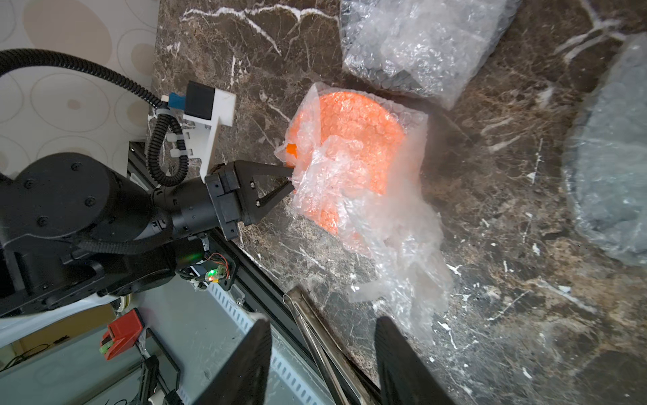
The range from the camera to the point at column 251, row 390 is 0.07 m.
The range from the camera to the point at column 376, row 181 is 0.22 m.
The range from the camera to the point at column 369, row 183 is 0.22 m.
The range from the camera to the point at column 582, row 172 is 0.16 m.
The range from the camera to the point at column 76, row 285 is 0.21 m.
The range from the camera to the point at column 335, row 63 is 0.26 m.
